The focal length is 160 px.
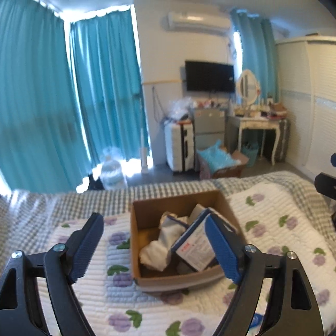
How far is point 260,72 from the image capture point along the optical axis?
180.5cm

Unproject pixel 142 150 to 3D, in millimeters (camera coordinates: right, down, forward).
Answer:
(-351, -243, 2194)

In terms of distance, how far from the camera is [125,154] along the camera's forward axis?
7.309ft

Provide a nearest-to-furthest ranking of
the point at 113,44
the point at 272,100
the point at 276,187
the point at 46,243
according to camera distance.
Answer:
the point at 46,243 → the point at 276,187 → the point at 113,44 → the point at 272,100

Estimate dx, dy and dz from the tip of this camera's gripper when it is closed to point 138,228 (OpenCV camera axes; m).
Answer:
(-0.063, 0.119, 0.263)

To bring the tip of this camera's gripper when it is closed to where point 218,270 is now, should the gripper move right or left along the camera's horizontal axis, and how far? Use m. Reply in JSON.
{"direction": "right", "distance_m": 0.105}

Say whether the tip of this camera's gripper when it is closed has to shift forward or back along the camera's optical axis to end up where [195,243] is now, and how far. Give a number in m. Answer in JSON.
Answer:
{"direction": "forward", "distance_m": 0.148}

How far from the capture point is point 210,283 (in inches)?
10.99

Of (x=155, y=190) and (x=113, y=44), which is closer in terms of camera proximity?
(x=155, y=190)

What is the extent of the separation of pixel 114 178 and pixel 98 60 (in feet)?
5.243

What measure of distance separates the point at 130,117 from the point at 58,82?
3.558ft

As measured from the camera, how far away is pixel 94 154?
6.984 feet

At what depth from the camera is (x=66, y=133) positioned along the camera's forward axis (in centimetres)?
150.1

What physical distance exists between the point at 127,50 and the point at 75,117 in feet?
3.727

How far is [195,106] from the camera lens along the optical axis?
1.768 m

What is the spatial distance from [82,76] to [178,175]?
6.108 ft

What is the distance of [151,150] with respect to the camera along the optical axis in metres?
2.248

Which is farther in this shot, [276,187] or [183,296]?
[276,187]

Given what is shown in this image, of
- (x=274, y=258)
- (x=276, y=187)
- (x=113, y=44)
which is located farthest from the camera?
(x=113, y=44)

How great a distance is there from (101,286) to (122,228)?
0.585 ft

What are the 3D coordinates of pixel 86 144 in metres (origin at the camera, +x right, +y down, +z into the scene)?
(-1.138, -0.333, 2.025)

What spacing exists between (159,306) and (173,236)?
0.159 m

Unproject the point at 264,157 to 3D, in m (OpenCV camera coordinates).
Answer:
(1.618, -0.181, 2.299)

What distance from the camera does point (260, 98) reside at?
77.93 inches

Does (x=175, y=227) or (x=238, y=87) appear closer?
(x=175, y=227)

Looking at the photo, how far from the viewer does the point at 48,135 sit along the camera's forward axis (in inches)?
45.61

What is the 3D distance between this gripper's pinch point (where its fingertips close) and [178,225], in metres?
0.204
